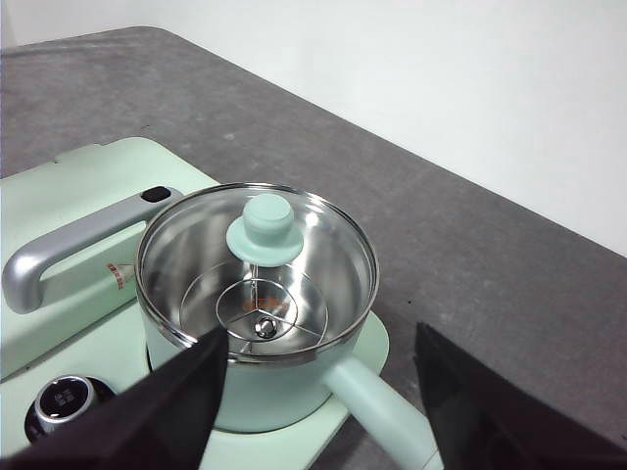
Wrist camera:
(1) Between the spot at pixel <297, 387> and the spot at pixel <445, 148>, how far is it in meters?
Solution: 0.534
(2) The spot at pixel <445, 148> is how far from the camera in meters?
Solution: 0.703
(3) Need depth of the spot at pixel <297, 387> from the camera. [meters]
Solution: 0.270
